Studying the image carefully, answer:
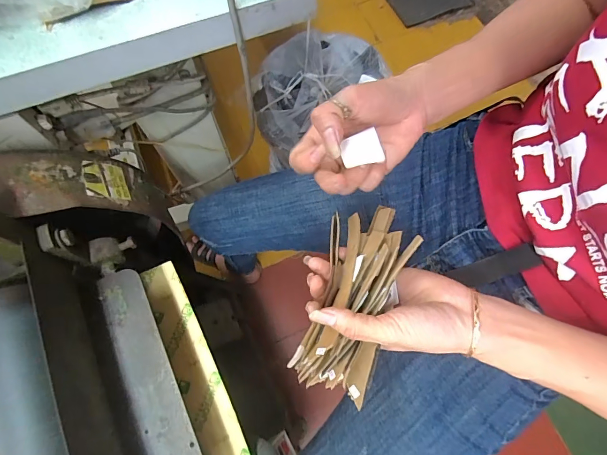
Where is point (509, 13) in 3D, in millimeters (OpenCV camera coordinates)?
(186, -194, 328)

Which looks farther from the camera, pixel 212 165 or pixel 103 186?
pixel 212 165

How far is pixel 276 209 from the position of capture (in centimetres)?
50.7

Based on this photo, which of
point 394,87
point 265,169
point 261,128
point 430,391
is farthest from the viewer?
point 265,169

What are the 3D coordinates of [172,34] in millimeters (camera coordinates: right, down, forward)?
(-122, -180, 337)

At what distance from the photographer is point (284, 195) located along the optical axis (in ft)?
1.66

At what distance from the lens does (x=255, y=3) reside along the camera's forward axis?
345 millimetres

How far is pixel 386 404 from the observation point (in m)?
0.42

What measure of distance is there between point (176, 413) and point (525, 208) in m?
0.39

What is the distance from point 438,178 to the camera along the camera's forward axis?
1.402 feet

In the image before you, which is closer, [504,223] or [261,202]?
[504,223]

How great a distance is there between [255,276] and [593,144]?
0.81 metres

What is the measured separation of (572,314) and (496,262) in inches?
2.97

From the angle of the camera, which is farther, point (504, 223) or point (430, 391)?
point (430, 391)

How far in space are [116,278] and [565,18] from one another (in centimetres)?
51.9

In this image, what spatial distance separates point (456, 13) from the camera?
138.3 cm

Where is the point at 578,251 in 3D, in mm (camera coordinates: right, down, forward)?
(214, 18, 282)

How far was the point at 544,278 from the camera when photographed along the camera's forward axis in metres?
0.33

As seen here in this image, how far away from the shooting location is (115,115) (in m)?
0.48

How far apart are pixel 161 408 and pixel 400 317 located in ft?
0.91

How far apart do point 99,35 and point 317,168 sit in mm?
237

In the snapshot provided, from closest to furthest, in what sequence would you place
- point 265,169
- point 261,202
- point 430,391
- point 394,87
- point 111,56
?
point 394,87
point 111,56
point 430,391
point 261,202
point 265,169

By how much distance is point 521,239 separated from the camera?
1.095 feet
